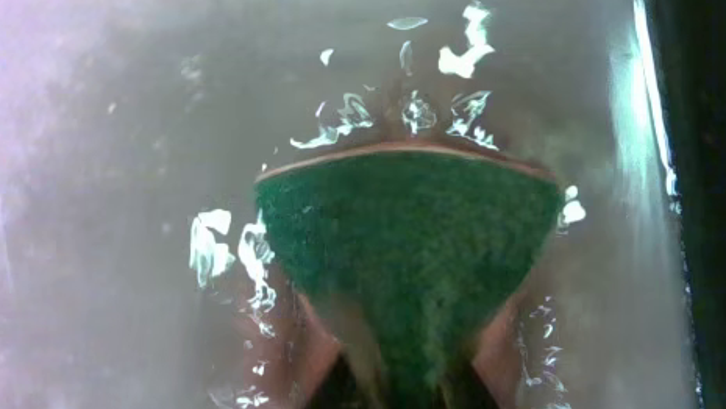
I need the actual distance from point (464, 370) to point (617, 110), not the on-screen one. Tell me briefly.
The distance of point (464, 370) from point (617, 110) is about 6.4 cm.
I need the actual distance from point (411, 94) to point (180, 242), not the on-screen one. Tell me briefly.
The distance of point (411, 94) from point (180, 242) is about 5.9 cm.
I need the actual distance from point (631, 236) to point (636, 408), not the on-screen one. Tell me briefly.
The distance of point (631, 236) from point (636, 408) is about 3.7 cm.
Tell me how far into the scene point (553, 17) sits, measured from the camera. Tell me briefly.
The distance from the camera to point (553, 17) is 10.2 cm.
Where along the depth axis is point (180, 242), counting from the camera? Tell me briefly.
Measured from the camera, point (180, 242) is 11.3 cm away.
